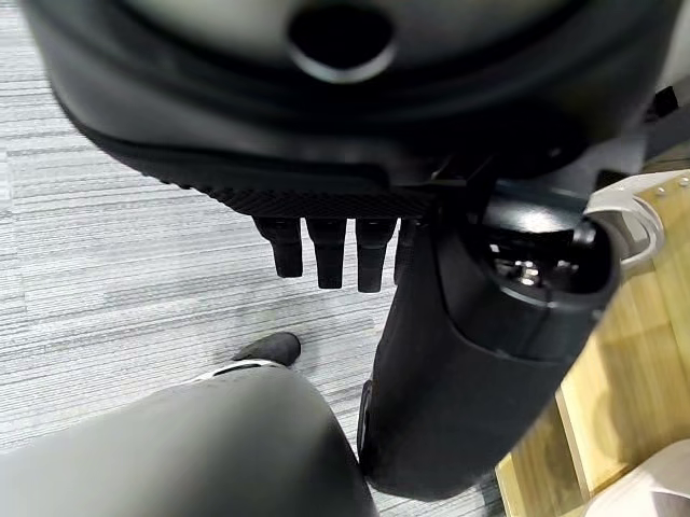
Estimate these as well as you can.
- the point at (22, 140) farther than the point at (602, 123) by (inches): 18
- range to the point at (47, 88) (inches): 21
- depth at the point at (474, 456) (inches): 3
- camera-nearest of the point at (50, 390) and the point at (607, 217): point at (607, 217)
